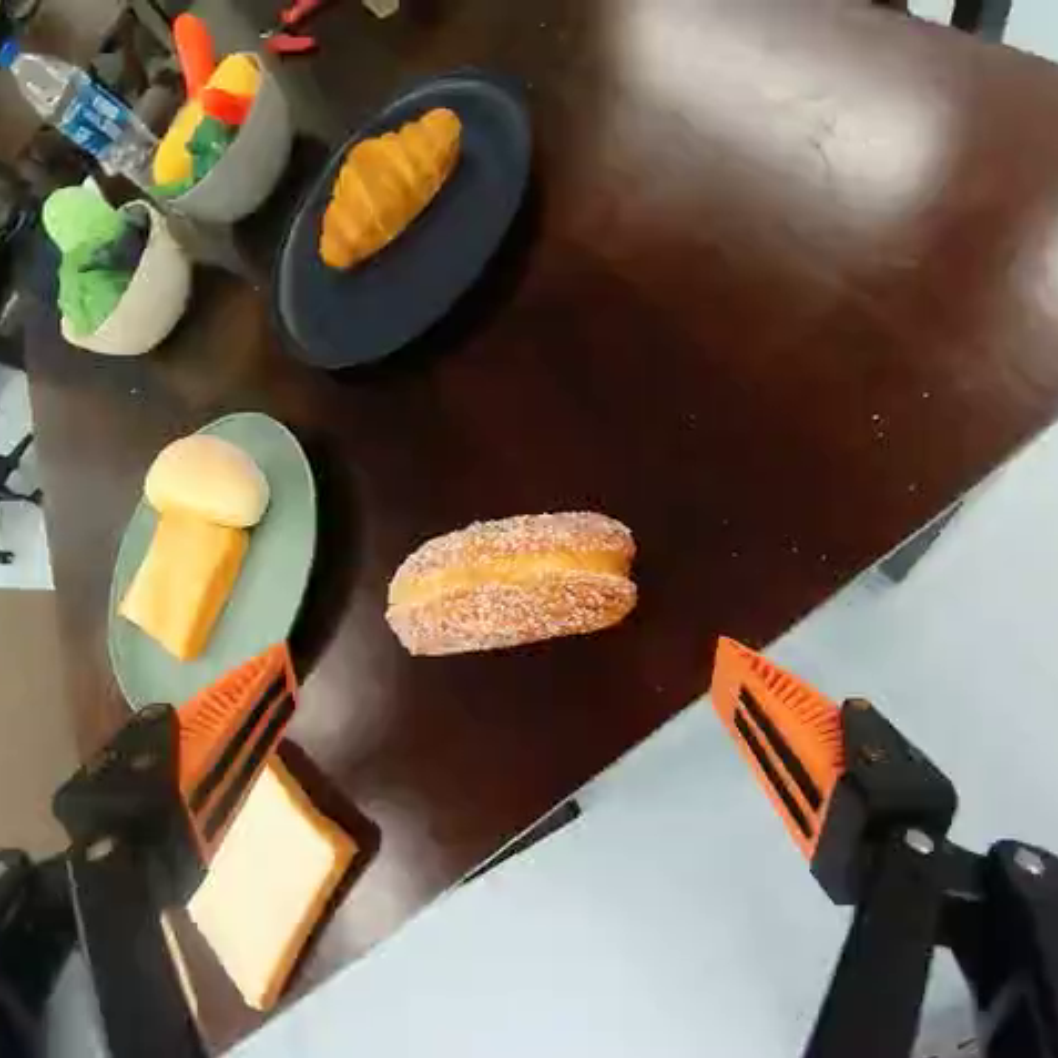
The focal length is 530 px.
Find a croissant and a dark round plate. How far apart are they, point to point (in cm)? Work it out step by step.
Croissant: at (393, 187), depth ≈ 38.3 cm
Dark round plate: at (355, 329), depth ≈ 40.4 cm
Difference in the image plane ≈ 10.0 cm
Depth difference = 40.4 - 38.3 = 2.1 cm
Straight-line distance = √(difference in the image plane² + depth difference²) = √(10.0² + 2.1²) = 10.2 cm
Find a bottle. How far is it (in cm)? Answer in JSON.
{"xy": [80, 107], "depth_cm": 50.9}
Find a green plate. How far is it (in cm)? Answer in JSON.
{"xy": [285, 513], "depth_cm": 39.3}
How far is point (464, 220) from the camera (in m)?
0.377
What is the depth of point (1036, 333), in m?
0.206
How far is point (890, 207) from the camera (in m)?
0.245
